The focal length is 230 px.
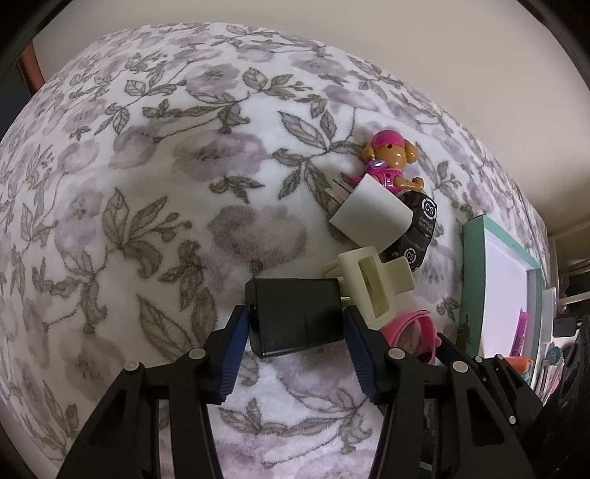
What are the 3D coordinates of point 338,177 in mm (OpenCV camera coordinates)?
(36, -62, 175)

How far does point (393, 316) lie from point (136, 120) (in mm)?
274

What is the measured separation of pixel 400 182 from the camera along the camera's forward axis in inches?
6.17

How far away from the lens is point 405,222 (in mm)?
128

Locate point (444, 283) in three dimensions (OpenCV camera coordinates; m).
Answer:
(0.139, 0.027, 0.175)

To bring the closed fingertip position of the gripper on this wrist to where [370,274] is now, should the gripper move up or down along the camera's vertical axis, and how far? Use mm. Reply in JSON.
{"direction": "up", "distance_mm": 21}

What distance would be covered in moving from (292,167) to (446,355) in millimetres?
192

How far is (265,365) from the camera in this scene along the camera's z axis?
0.428 ft

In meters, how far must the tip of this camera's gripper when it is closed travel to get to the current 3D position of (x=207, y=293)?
0.055

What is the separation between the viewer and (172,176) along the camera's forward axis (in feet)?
0.479

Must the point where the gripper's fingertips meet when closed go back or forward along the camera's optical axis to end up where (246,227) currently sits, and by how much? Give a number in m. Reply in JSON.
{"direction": "forward", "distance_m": 0.019}

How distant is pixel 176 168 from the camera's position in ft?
0.485

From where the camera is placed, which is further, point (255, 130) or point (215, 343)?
point (255, 130)

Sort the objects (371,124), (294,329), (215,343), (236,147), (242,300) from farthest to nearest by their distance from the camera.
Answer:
(371,124) > (236,147) > (242,300) > (294,329) > (215,343)

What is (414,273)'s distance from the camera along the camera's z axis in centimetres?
17.0

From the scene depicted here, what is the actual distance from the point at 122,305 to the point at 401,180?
222mm

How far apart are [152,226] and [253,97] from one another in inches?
6.00

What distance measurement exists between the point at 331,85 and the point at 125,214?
24.9 centimetres

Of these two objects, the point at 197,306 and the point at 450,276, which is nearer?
the point at 197,306

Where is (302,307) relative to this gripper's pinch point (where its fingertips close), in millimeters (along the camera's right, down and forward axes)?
(5, -7, -15)

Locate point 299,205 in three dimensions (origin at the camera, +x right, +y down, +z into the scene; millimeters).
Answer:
(4, -35, 161)

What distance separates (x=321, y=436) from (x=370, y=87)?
0.370 meters

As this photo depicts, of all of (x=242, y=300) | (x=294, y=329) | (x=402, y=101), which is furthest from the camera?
(x=402, y=101)

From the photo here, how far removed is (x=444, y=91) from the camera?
23.9 cm

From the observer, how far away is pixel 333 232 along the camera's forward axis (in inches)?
6.36

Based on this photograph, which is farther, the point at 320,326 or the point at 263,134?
the point at 263,134

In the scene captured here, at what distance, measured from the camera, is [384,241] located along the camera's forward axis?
14.0 centimetres
